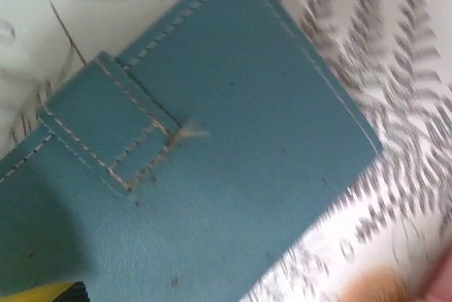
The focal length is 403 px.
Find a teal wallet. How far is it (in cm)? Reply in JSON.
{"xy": [172, 203], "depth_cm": 11.3}
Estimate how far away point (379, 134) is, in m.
0.153
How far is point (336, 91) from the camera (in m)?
0.128
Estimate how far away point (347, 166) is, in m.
0.133
